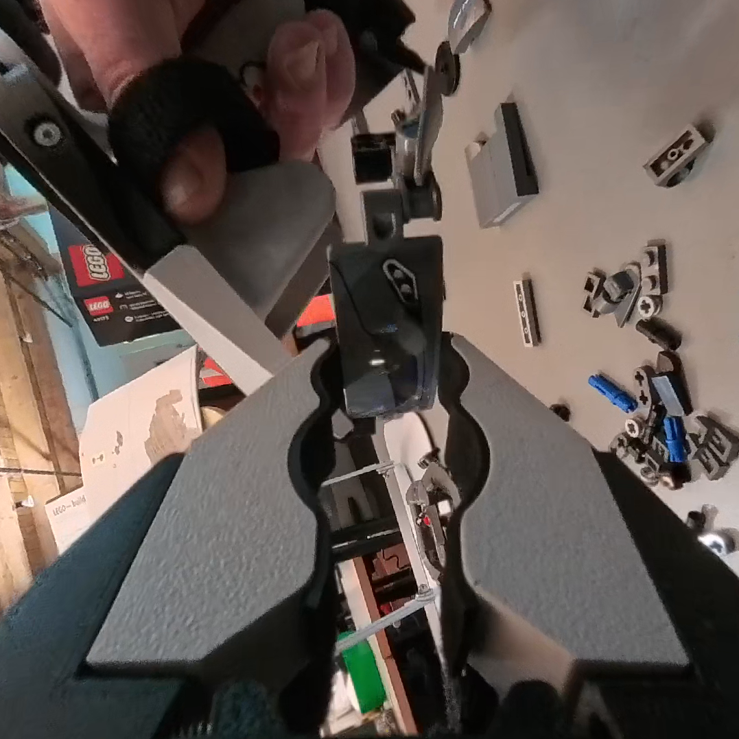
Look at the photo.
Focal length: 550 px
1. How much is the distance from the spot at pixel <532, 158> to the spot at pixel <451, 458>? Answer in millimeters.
175
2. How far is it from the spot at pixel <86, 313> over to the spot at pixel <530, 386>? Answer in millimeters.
426
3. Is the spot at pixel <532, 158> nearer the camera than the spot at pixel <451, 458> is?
no
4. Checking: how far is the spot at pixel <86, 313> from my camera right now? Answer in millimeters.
527
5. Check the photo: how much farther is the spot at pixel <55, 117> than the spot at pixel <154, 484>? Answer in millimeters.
49
